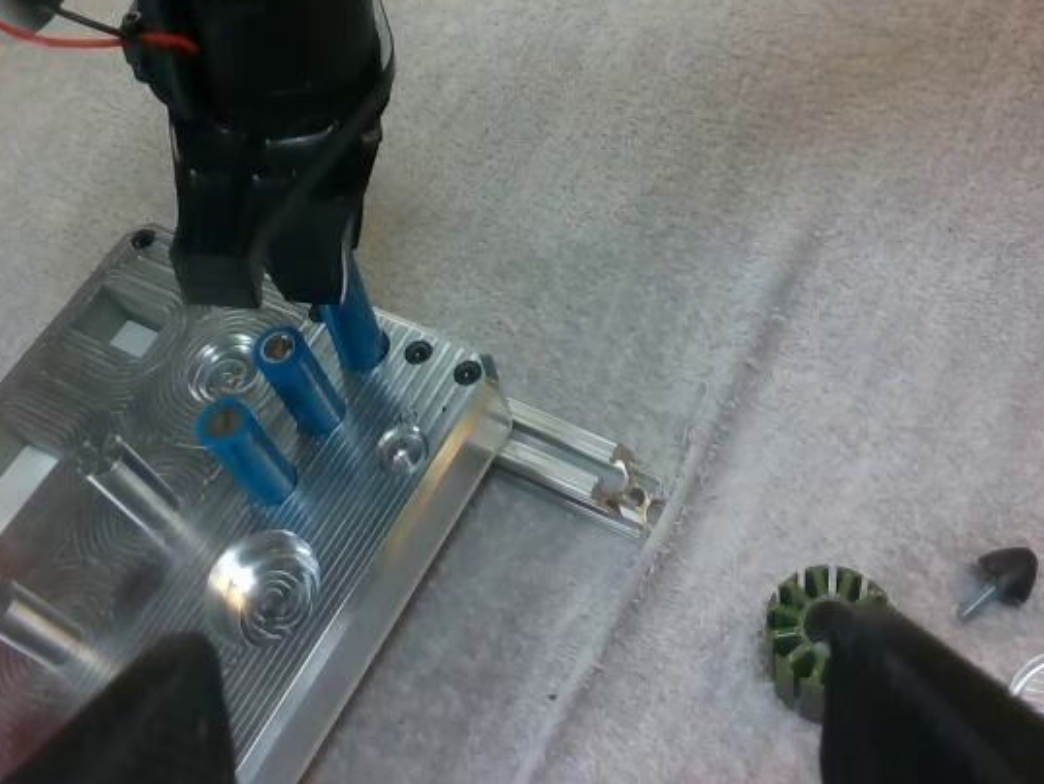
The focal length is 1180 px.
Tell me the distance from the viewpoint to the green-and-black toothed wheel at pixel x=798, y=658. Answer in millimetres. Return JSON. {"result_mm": 370}
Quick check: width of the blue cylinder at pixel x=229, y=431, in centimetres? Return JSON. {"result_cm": 1.7}
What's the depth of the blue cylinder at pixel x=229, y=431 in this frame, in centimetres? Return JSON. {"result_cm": 37.9}
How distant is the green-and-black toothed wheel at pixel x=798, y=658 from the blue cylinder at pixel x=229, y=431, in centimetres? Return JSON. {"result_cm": 19.2}
